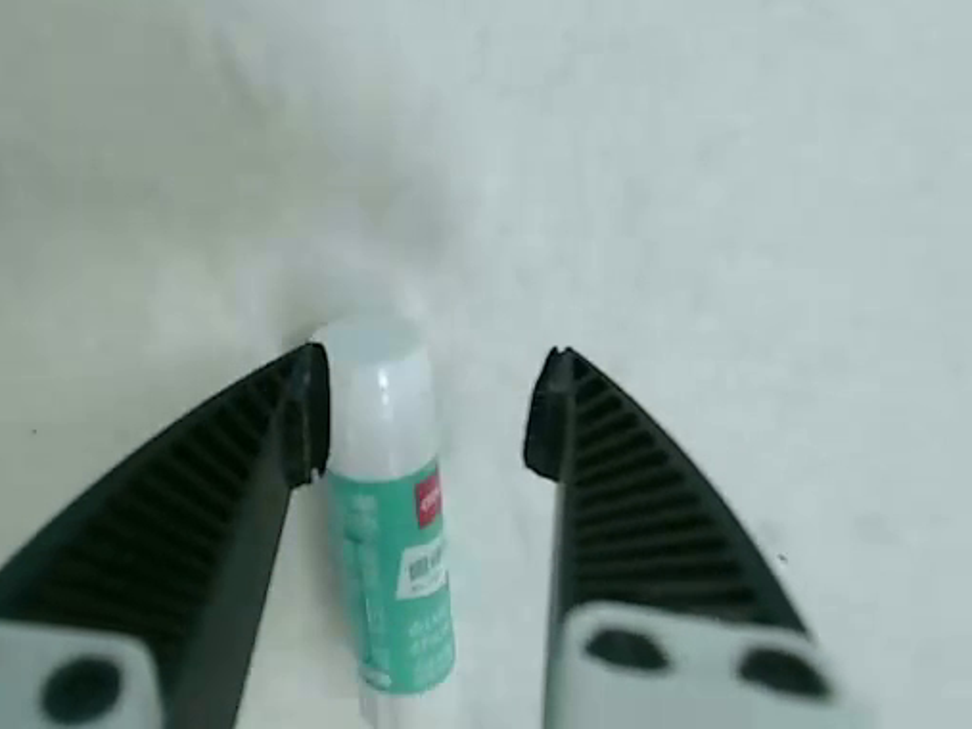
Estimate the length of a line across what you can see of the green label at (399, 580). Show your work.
Physical span ≈ 1.9 cm
Edges: (346, 585), (447, 576)
Span in pixels = √((447 - 346)² + (585 - 576)²) = 101 px
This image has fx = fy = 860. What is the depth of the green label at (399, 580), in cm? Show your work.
Distance = focal length × physical span / span in pixels = 860 × 1.9 / 101 = 16.2 cm
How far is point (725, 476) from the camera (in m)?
0.171
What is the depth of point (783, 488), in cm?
17.2
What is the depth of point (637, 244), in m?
0.156
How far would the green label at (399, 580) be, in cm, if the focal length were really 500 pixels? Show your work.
Distance = focal length × physical span / span in pixels = 500 × 1.9 / 101 = 9.4 cm
